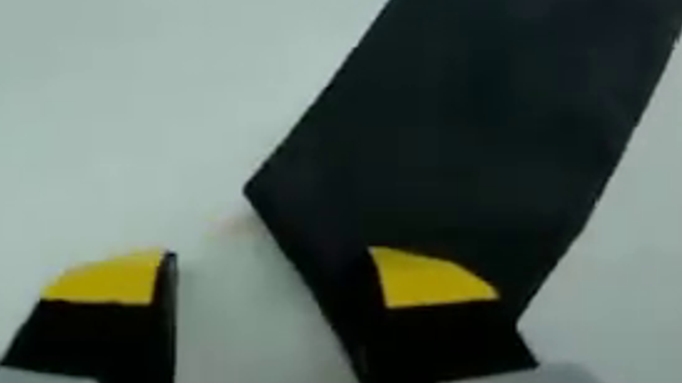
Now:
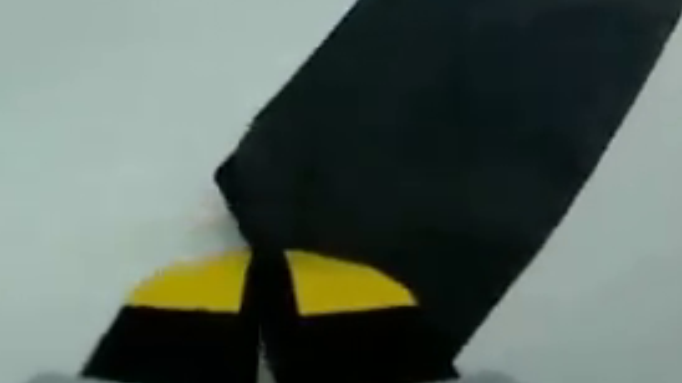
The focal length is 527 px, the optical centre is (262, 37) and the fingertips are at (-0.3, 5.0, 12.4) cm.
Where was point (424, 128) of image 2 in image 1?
[460, 120]
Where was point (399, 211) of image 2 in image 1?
[439, 205]
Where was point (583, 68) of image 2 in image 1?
[606, 57]
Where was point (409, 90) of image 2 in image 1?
[445, 83]
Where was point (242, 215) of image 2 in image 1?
[273, 216]
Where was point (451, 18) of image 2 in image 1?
[479, 10]
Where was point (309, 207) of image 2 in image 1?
[346, 203]
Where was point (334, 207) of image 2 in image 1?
[372, 202]
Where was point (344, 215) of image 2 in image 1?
[383, 210]
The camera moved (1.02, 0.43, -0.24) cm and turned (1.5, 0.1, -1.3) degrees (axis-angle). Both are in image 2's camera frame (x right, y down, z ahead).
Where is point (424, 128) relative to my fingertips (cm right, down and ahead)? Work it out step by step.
In image 1: (460, 120)
Lens distortion: too large to triangulate
Depth ≈ 16.0 cm
Right of the camera ≈ 5.2 cm
Down from the camera ≈ 2.9 cm
From the fingertips = (right, down, depth) - fingertips = (5.2, 2.9, 16.0) - (-0.3, 5.0, 12.4) = (5.5, -2.1, 3.6) cm
Between the fingers? no
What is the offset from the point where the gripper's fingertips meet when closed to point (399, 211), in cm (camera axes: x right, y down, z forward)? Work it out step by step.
In image 1: (439, 205)
Lens distortion: too large to triangulate
Depth ≈ 14.4 cm
Right of the camera ≈ 4.0 cm
Down from the camera ≈ 5.1 cm
From the fingertips = (right, down, depth) - fingertips = (4.0, 5.1, 14.4) - (-0.3, 5.0, 12.4) = (4.3, 0.1, 2.0) cm
Between the fingers? no
